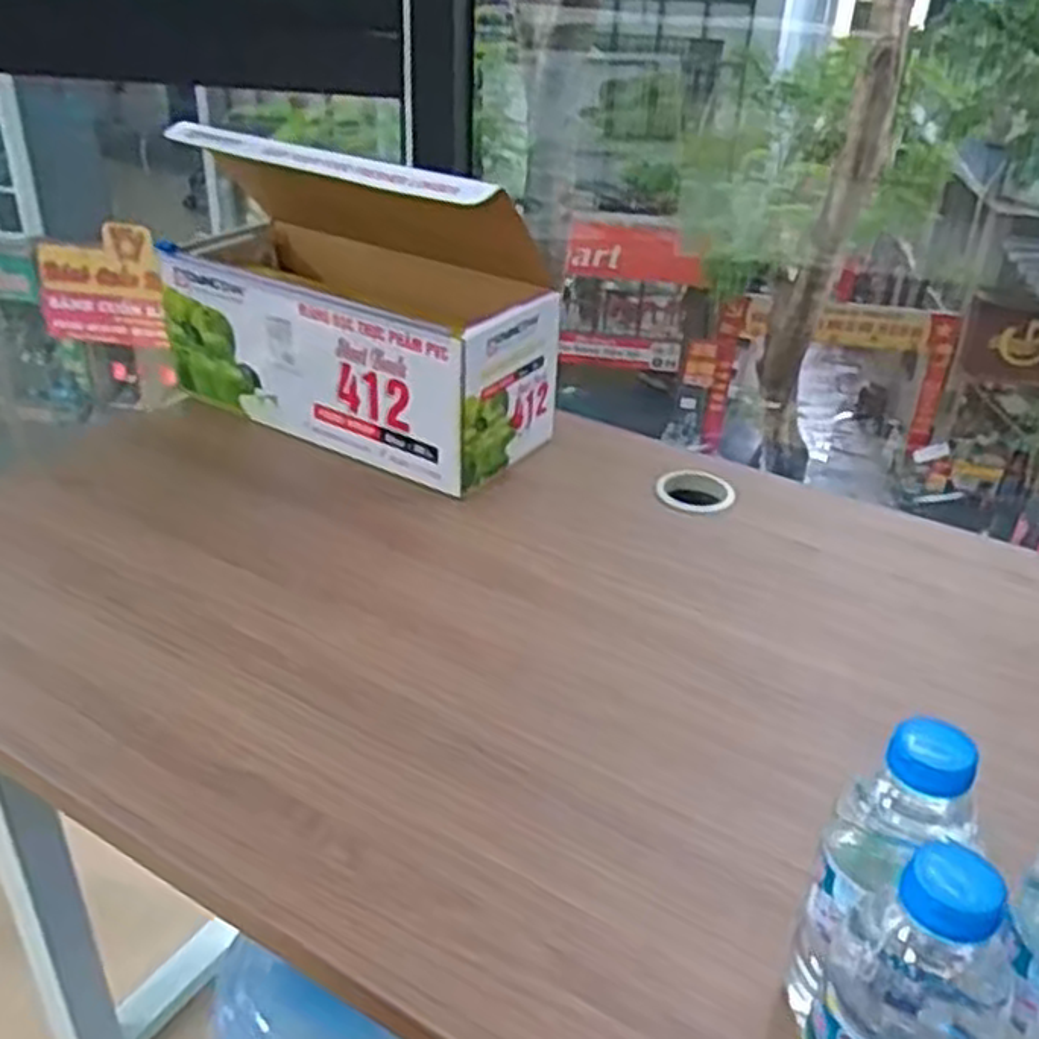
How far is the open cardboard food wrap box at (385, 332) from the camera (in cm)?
89.9
